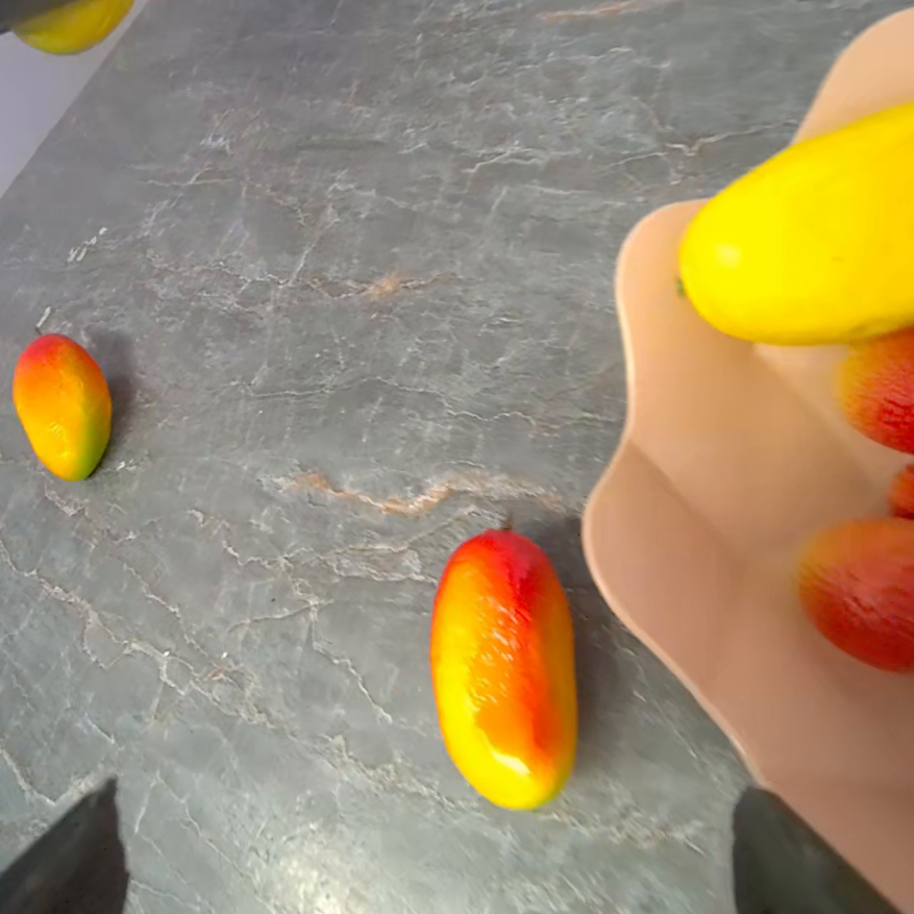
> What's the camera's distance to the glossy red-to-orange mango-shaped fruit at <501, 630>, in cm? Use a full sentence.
The estimated depth of the glossy red-to-orange mango-shaped fruit at <501, 630> from the camera is 21.6cm.
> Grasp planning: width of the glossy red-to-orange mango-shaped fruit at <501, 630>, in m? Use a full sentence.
A gripper closing on the glossy red-to-orange mango-shaped fruit at <501, 630> needs an opening of about 0.044m.
